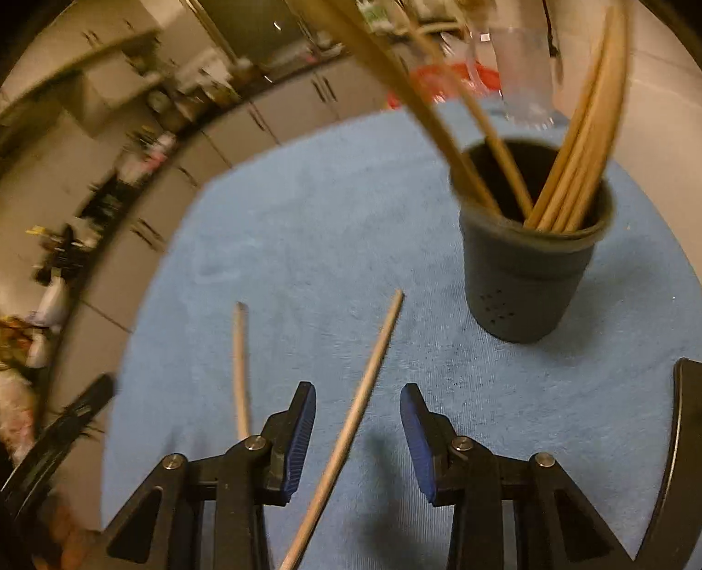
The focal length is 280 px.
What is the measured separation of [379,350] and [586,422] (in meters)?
0.151

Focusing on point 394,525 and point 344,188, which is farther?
point 344,188

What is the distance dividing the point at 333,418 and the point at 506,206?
0.174 metres

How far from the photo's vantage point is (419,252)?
0.230 meters

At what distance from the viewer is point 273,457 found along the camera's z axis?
0.068 m

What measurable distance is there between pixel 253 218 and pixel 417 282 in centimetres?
25.3

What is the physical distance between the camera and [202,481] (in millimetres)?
58

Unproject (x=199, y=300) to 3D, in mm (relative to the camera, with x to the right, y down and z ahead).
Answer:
(-183, 15, 307)

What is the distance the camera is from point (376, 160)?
0.339 metres

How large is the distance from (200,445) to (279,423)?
0.589ft

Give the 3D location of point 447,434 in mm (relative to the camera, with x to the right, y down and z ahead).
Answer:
(31, 47, 77)

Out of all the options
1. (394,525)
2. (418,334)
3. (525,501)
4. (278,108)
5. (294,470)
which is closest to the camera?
(525,501)

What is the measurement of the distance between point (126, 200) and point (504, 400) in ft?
4.546

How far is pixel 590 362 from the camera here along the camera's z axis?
0.129 metres

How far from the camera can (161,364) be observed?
27.2 centimetres

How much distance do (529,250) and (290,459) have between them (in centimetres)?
11.0

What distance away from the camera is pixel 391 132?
37.9 cm

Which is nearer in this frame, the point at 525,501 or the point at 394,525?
the point at 525,501

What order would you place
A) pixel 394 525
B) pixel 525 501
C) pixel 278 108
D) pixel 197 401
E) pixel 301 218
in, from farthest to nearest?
pixel 278 108, pixel 301 218, pixel 197 401, pixel 394 525, pixel 525 501

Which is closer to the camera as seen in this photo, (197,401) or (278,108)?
(197,401)

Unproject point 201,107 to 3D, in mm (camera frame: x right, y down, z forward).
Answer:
(-832, -1027, 1195)

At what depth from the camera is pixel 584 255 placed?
0.086 meters

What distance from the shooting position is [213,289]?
1.010 feet
